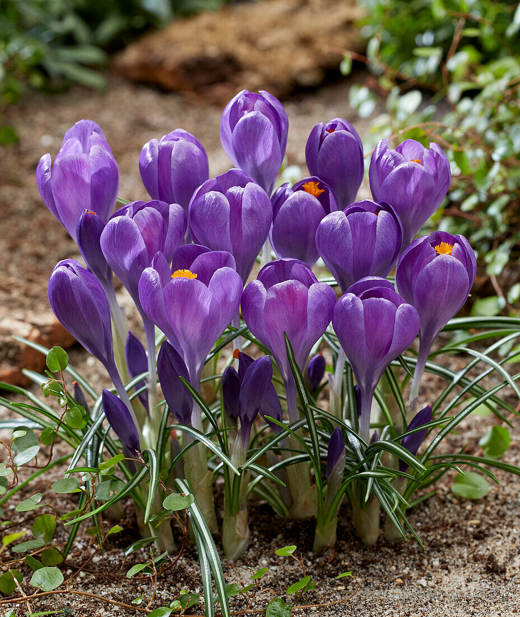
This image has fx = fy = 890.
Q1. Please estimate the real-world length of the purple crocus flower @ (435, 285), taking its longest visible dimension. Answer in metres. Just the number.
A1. 0.085

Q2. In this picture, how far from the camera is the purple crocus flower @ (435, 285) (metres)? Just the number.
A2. 0.432

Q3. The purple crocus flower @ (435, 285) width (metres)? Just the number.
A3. 0.037

